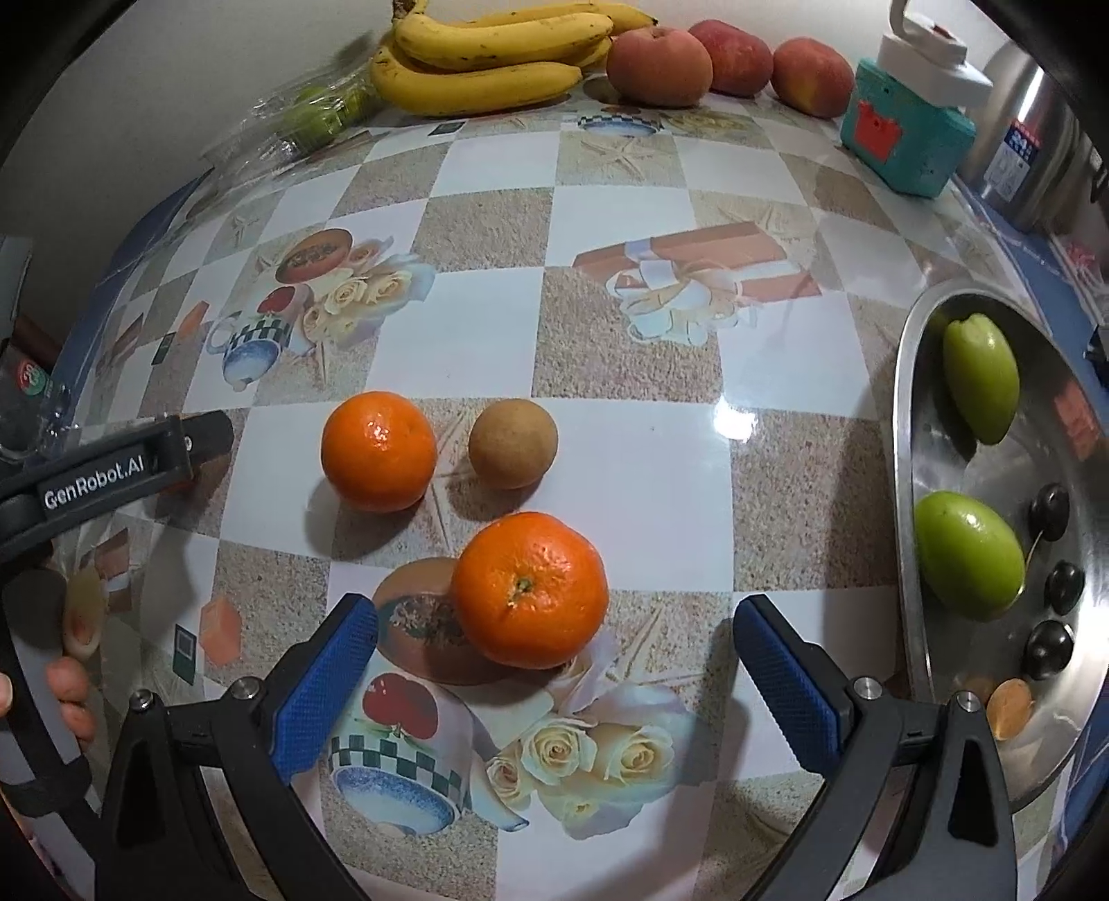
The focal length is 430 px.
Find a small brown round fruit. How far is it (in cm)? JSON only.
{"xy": [513, 443], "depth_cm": 11.6}
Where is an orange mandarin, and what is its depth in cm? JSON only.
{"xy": [530, 588], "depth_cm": 9.3}
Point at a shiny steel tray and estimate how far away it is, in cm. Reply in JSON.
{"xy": [909, 486], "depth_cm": 8.8}
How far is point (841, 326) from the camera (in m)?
0.139
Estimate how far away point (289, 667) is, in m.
0.071
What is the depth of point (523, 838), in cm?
9.9
